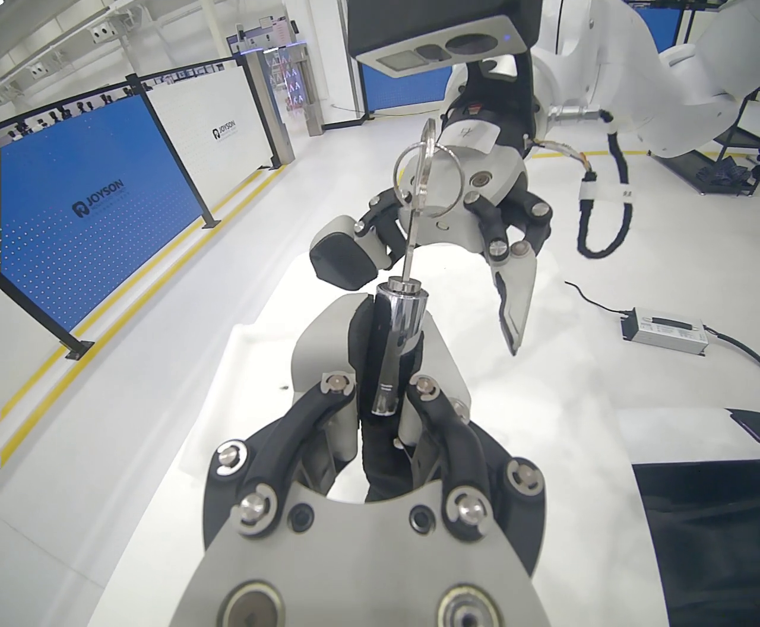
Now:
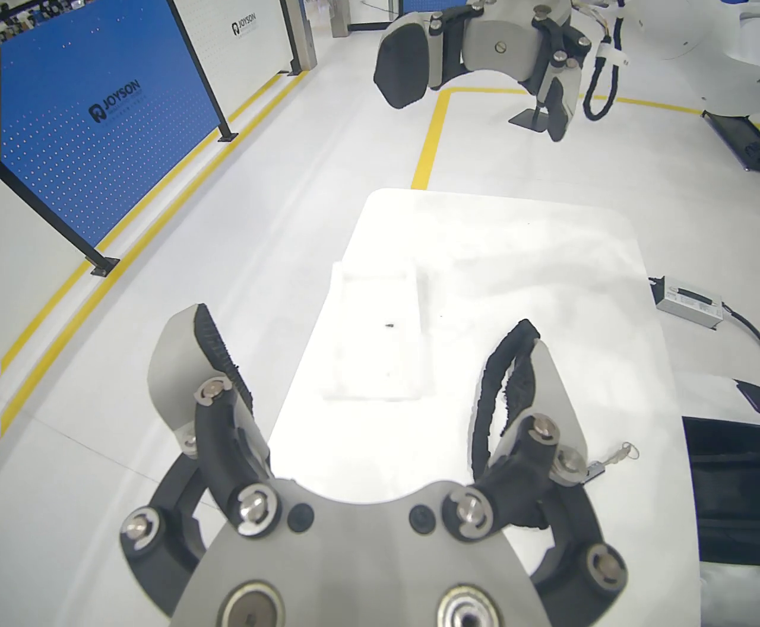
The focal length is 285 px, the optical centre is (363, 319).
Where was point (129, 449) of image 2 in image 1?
[73, 547]
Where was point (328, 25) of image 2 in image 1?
[304, 127]
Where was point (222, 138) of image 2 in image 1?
[206, 225]
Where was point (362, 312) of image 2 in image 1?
[260, 377]
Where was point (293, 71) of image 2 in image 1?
[273, 166]
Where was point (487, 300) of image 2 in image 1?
hidden
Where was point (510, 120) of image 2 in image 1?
hidden
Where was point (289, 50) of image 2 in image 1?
[268, 149]
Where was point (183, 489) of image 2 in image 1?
on the gripper
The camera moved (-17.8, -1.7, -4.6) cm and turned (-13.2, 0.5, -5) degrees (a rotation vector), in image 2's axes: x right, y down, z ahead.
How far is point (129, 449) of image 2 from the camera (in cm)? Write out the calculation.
In image 1: (73, 547)
Lens distortion: too large to triangulate
Depth ≈ 108.2 cm
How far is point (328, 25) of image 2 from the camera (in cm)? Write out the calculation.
In image 1: (304, 127)
Lens distortion: too large to triangulate
Depth ≈ 362.8 cm
